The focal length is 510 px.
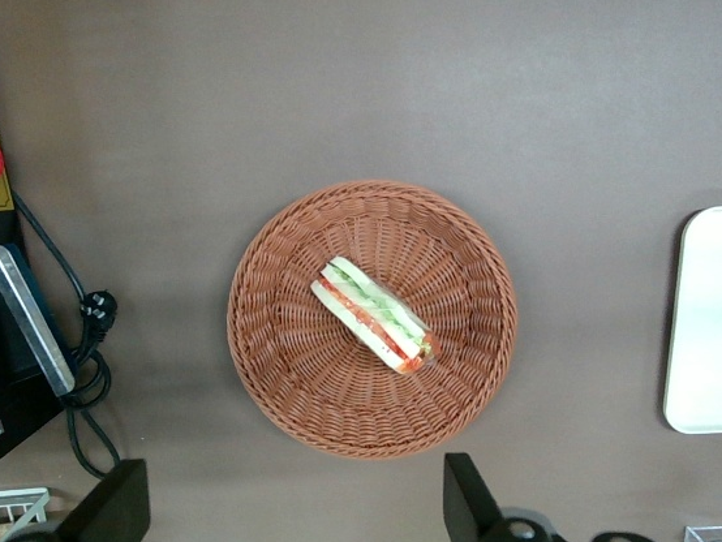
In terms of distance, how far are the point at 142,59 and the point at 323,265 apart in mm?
278

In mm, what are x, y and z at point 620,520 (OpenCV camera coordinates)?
(326, 313, 614)

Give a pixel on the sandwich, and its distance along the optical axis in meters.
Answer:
(373,314), 0.464 meters

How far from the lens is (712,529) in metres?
0.61

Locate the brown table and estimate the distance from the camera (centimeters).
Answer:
(334, 91), 52.8 centimeters

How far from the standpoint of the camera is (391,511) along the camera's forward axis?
0.61 m

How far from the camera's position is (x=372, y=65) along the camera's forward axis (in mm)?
523

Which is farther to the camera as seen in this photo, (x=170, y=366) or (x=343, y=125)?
(x=170, y=366)

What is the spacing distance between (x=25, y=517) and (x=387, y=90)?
24.98 inches

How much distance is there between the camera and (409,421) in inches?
21.78

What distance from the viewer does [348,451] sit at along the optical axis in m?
0.54

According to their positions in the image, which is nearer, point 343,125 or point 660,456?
point 343,125

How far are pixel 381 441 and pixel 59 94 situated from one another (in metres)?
0.50

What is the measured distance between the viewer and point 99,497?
120 mm

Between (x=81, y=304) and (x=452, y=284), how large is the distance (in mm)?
403

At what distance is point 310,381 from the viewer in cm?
56.5

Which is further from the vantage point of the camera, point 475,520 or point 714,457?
point 714,457

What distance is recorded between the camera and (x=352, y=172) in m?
0.54

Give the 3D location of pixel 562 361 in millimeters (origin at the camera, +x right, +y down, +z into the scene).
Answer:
(233, 105, 579)
